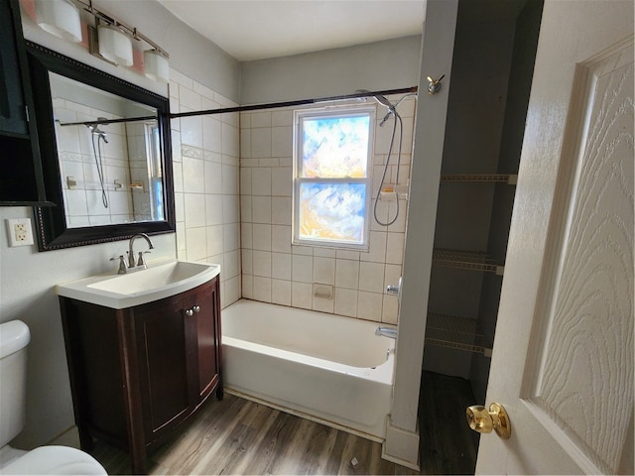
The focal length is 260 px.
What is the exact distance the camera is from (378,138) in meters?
2.02

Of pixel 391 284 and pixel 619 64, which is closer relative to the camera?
pixel 619 64

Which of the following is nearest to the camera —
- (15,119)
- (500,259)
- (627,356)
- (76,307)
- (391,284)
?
(627,356)

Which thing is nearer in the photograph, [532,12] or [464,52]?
[532,12]

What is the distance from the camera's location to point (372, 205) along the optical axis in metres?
2.12

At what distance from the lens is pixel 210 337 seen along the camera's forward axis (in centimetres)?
157

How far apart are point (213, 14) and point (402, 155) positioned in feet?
5.12

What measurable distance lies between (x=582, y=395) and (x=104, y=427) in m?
1.83

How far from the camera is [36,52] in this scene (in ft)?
3.58

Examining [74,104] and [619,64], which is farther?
[74,104]

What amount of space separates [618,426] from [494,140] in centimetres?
183

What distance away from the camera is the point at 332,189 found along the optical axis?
7.41ft

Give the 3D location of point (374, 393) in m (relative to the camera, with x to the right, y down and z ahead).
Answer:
(0.31, 0.86, 1.44)

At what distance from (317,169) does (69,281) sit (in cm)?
177

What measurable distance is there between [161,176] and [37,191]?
0.67 meters

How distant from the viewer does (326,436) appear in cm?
148

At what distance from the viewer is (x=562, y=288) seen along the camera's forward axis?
1.32 ft

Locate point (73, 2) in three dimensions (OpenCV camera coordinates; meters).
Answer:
(-1.11, -1.07, 1.19)

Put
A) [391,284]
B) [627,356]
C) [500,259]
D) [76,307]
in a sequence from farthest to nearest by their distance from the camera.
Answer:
[391,284] > [500,259] > [76,307] > [627,356]

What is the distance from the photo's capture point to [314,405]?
1593mm

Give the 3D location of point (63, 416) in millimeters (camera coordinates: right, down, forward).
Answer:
(-1266, 891, 1301)

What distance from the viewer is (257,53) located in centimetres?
213

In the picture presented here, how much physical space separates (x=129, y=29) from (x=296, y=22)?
0.99 metres
